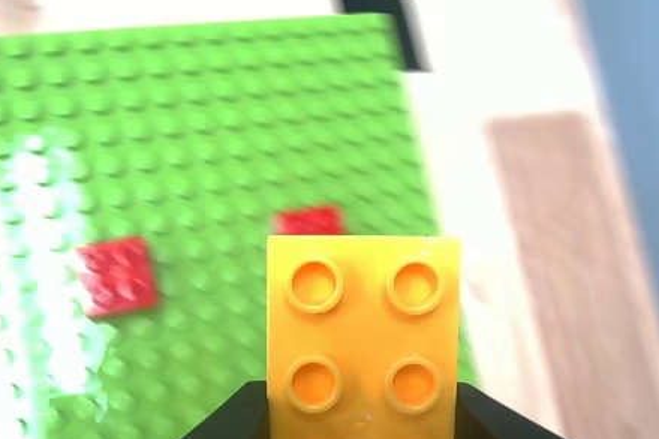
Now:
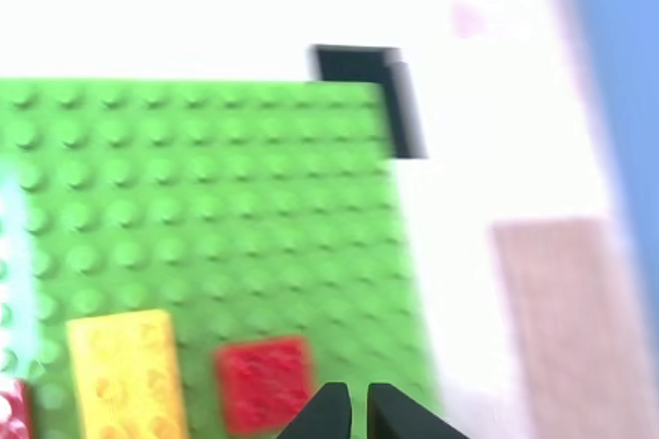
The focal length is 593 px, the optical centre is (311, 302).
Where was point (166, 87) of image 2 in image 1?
[224, 27]
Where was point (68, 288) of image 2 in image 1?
[166, 178]
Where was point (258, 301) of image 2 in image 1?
[303, 185]
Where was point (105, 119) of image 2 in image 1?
[181, 54]
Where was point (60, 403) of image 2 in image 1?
[169, 259]
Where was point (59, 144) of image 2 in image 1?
[149, 74]
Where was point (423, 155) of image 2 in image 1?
[428, 68]
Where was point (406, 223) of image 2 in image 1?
[416, 122]
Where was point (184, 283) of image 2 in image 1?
[248, 172]
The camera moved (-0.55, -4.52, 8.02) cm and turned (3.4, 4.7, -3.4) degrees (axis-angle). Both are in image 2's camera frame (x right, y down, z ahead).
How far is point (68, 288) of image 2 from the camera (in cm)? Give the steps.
In image 1: (166, 178)
Lens distortion: small
Corrected for the turn = (166, 178) rotated by (-3.4, -4.7, 3.4) degrees = (122, 202)
Shift in y = 202 - 288 = -86 px
Pixels from centre = 202 - 302 = -100 px
Depth = (focal length * move down - pixels from centre * move ahead) / shift = (593 * (-4.52) - (-100) * 8.02) / (-86) = (-2680.36 - (-802)) / (-86) = -1878.36 / (-86) = 21.8 cm
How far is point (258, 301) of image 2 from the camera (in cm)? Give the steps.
In image 1: (303, 185)
Lens distortion: small
Corrected for the turn = (303, 185) rotated by (-3.4, -4.7, 3.4) degrees = (260, 219)
Shift in y = 219 - 301 = -82 px
Pixels from centre = 219 - 302 = -83 px
Depth = (focal length * move down - pixels from centre * move ahead) / shift = (593 * (-4.52) - (-83) * 8.02) / (-82) = (-2680.36 - (-665.66)) / (-82) = -2014.7 / (-82) = 24.6 cm
